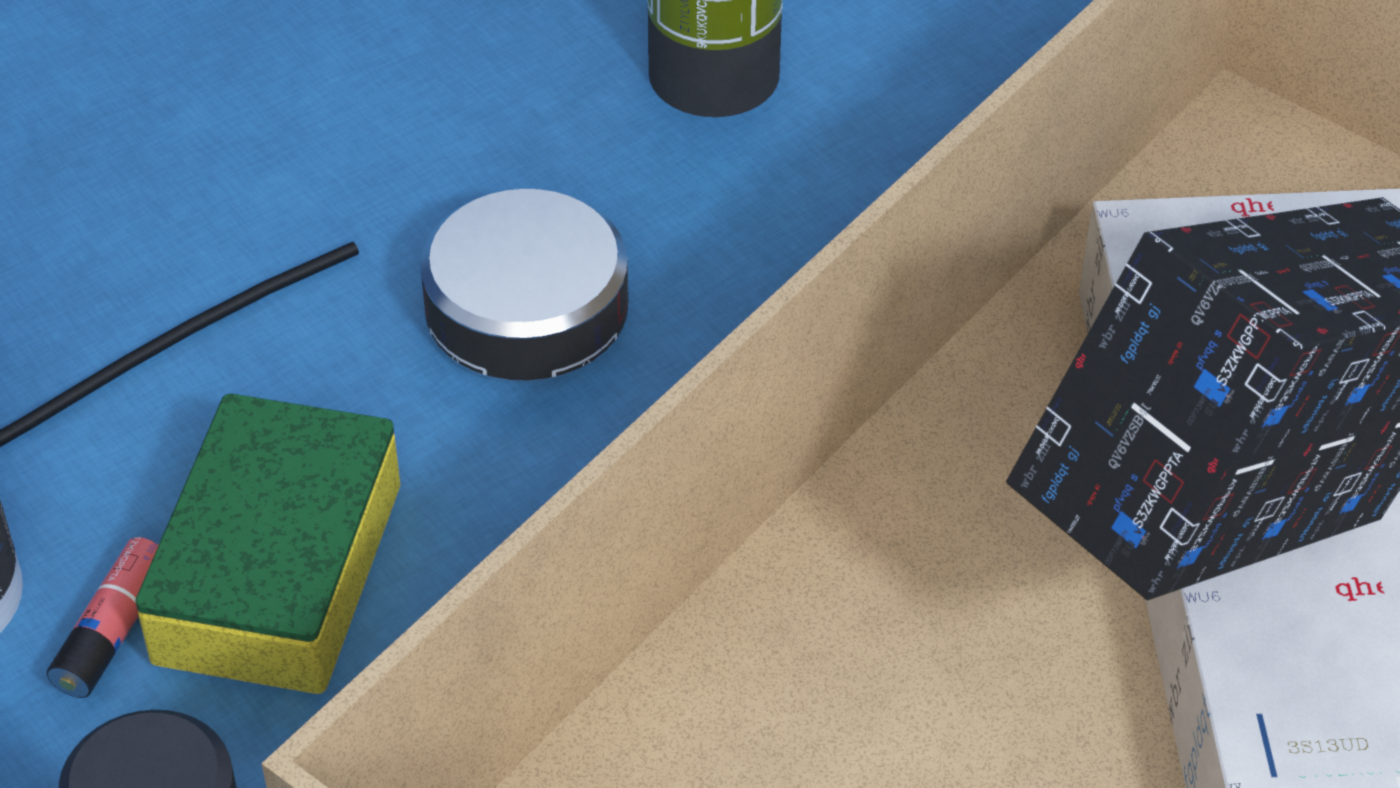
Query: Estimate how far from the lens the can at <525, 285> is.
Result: Estimated at 111.7 cm.
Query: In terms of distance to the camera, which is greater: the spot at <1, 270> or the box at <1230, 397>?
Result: It's the spot at <1, 270>.
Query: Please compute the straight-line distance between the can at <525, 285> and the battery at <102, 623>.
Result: Straight line: 22.0 cm.
